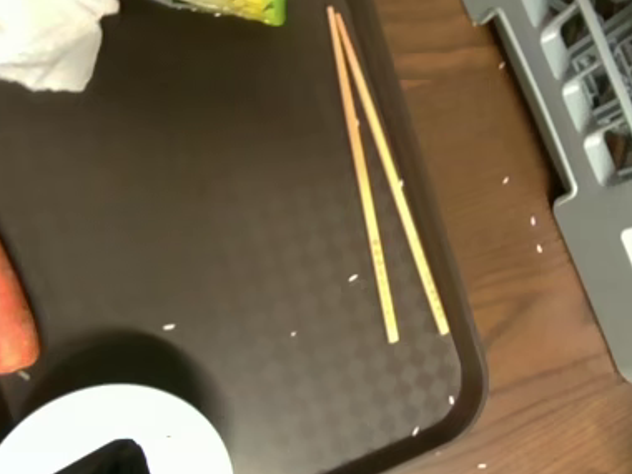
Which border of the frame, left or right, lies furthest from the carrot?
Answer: right
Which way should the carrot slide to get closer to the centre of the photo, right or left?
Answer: right
